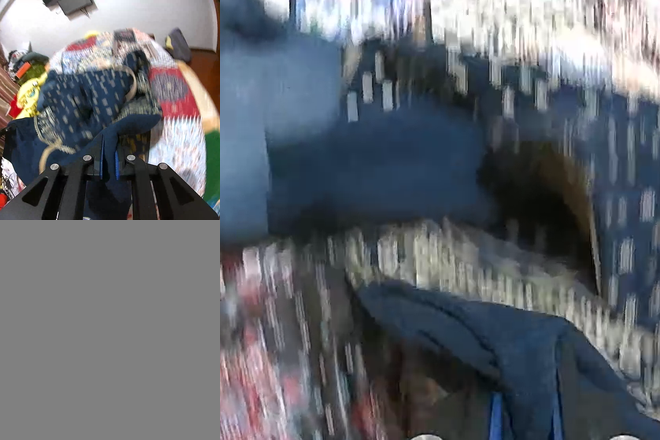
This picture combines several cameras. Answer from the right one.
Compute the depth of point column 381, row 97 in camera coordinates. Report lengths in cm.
around 34.9 centimetres
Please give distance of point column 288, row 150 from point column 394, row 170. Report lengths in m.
around 0.074 metres
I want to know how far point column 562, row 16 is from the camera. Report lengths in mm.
around 498 millimetres
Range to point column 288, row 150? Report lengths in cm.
around 31.1 centimetres
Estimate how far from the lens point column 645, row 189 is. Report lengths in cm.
around 26.6 centimetres
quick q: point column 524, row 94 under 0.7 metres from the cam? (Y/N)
Y
